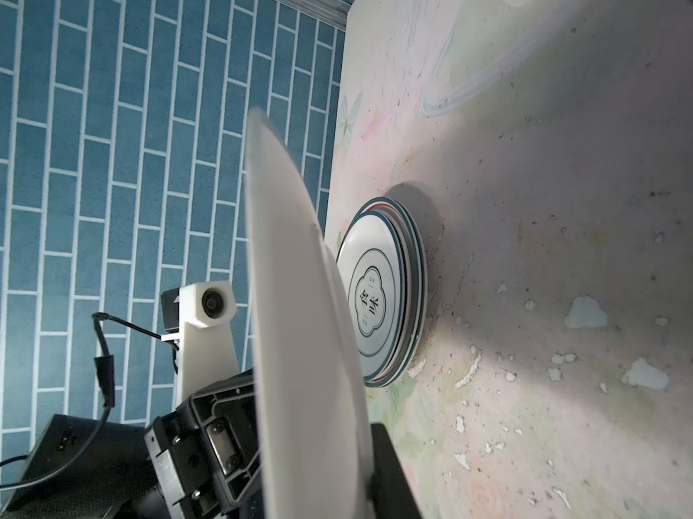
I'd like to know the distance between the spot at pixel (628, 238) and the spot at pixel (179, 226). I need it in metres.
Around 0.615 metres.

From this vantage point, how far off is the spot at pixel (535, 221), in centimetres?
Around 19.3 centimetres.

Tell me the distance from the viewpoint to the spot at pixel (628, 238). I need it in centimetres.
Around 14.6 centimetres.

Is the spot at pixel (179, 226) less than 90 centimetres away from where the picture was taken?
Yes.

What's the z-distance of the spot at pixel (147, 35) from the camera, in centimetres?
Around 52.1 centimetres.

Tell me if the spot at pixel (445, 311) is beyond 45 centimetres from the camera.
No.

